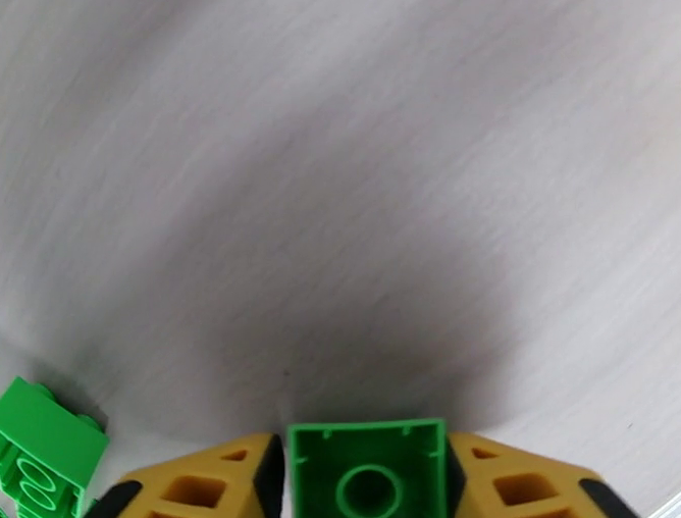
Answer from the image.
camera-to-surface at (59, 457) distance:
7 centimeters
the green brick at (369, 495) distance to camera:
8 centimeters
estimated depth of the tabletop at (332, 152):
7 centimeters
